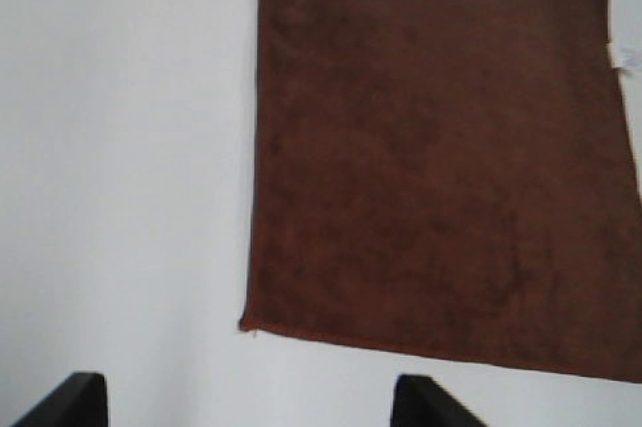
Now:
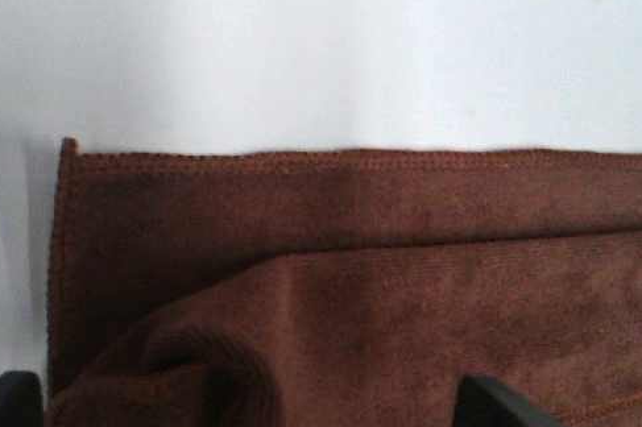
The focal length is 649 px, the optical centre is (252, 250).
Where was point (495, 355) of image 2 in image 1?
[426, 127]
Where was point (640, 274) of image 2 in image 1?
[502, 124]
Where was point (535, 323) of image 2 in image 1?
[447, 122]
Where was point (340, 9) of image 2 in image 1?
out of view
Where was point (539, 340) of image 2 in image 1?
[449, 131]
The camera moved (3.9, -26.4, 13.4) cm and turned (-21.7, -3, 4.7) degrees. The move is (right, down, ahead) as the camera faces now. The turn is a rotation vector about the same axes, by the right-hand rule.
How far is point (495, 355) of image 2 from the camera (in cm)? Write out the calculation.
Same point in image 1: (426, 127)
Lens distortion: small
Without the rotation = (426, 127) rotated by (21.7, 3, -4.7) degrees = (472, -187)
Shift in y = -187 - 355 = -542 px
Pixels from centre = -187 - 250 = -437 px
Depth = (focal length * move down - pixels from centre * move ahead) / shift = (649 * (-26.4) - (-437) * 13.4) / (-542) = (-17133.6 - (-5855.8)) / (-542) = -11277.8 / (-542) = 20.8 cm
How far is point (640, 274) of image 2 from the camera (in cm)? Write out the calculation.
Same point in image 1: (502, 124)
Lens distortion: small
Without the rotation = (502, 124) rotated by (21.7, 3, -4.7) degrees = (566, -201)
Shift in y = -201 - 274 = -475 px
Pixels from centre = -201 - 250 = -451 px
Depth = (focal length * move down - pixels from centre * move ahead) / shift = (649 * (-26.4) - (-451) * 13.4) / (-475) = (-17133.6 - (-6043.4)) / (-475) = -11090.2 / (-475) = 23.3 cm
